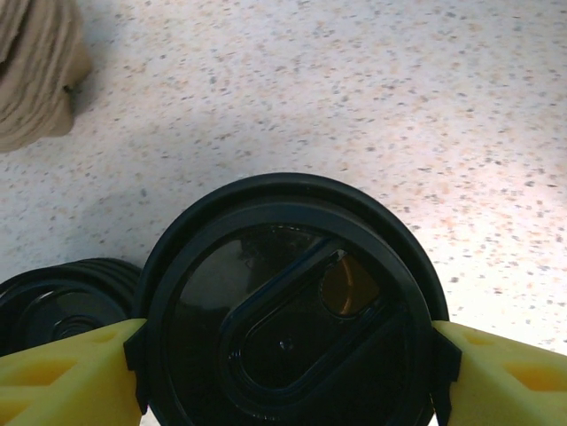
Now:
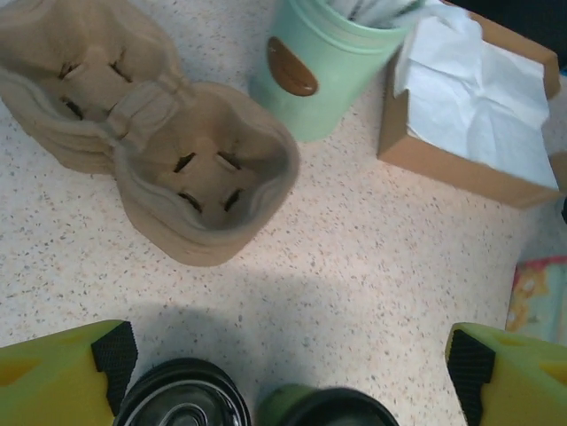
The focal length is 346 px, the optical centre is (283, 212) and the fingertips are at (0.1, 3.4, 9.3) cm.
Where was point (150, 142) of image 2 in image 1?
out of view
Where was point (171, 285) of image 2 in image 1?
[49, 192]
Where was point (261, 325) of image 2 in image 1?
[173, 189]
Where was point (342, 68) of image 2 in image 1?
out of view
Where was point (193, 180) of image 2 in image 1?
out of view
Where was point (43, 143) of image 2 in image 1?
out of view
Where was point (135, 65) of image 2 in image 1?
out of view
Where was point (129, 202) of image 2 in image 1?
out of view
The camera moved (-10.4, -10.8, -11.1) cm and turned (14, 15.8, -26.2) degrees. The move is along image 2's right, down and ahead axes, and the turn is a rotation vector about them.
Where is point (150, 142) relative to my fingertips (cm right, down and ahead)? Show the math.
Same point in image 1: out of view, so can't triangulate
Depth by eye ≈ 22.7 cm
Right of the camera = (x − centre x) × depth ÷ focal length = (150 − 283) × 22.7 ÷ 346 = -8.7 cm
Down from the camera = (y − centre y) × depth ÷ focal length = (142 − 212) × 22.7 ÷ 346 = -4.6 cm
From the fingertips = (right, down, depth) − fingertips = (-8.7, -4.6, 22.7) − (0.1, 3.4, 9.3) = (-8.8, -8.0, 13.4) cm
Is that point where the fingertips would close? no
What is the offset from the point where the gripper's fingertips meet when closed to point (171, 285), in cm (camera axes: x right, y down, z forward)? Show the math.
Same point in image 1: (49, 192)
Lens distortion: small
Corrected for the turn = (49, 192) rotated by (-14, -15.8, 26.2) degrees = (-90, 129)
Parallax in x = -90 − 171 = -261 px
Pixels from centre = -90 − 283 = -373 px
Depth = (focal length × move right − pixels from centre × move ahead) ÷ parallax = (346 × (-10.4) − (-373) × (-11.1)) ÷ (-261) = (-3598.4 − 4140.3) ÷ (-261) = -7738.7 ÷ (-261) = 29.7 cm
Right of the camera = (x − centre x) × depth ÷ focal length = (171 − 283) × 29.7 ÷ 346 = -9.6 cm
Down from the camera = (y − centre y) × depth ÷ focal length = (285 − 212) × 29.7 ÷ 346 = 6.3 cm
From the fingertips = (right, down, depth) − fingertips = (-9.6, 6.3, 29.7) − (0.1, 3.4, 9.3) = (-9.7, 2.9, 20.4) cm
Is that point where the fingertips would close? no
